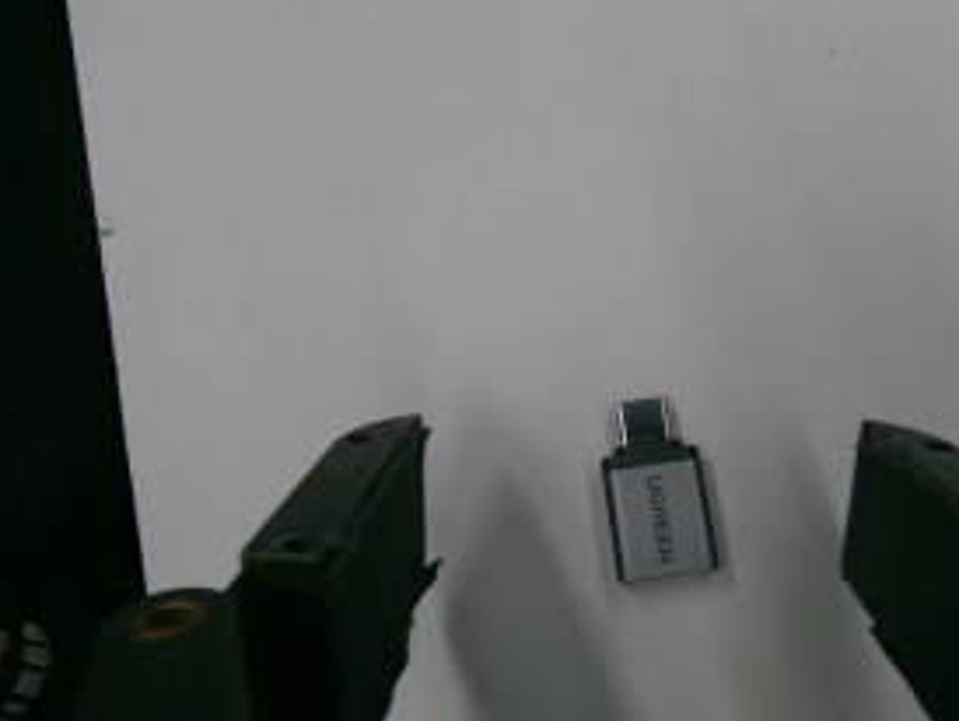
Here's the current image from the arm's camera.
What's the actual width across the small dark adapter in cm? Roughly 1.4 centimetres
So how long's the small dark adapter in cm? Roughly 2.7 centimetres
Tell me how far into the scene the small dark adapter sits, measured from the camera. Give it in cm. Roughly 11.3 centimetres
